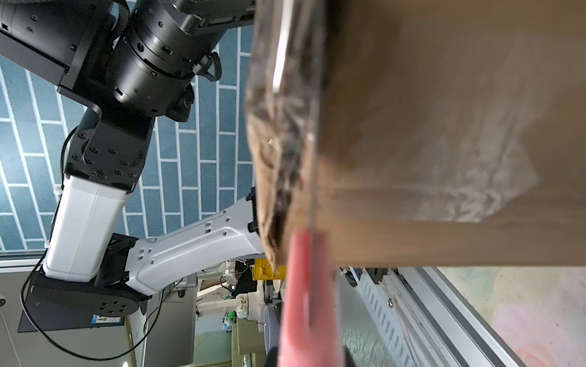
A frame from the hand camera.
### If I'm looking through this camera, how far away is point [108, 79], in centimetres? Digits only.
22.8

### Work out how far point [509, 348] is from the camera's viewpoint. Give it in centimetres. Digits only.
20.9

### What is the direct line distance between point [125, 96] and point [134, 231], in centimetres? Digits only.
57.4

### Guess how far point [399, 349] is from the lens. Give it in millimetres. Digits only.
341

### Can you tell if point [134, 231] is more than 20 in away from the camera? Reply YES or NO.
YES

